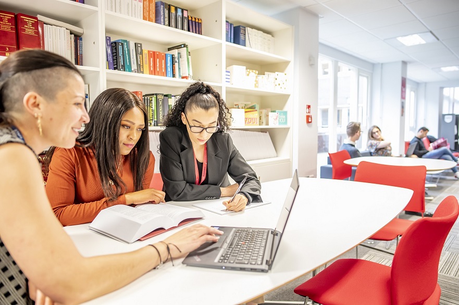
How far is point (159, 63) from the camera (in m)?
3.04
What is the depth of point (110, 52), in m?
2.67
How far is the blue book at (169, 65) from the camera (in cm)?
312.7
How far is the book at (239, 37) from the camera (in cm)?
389.3
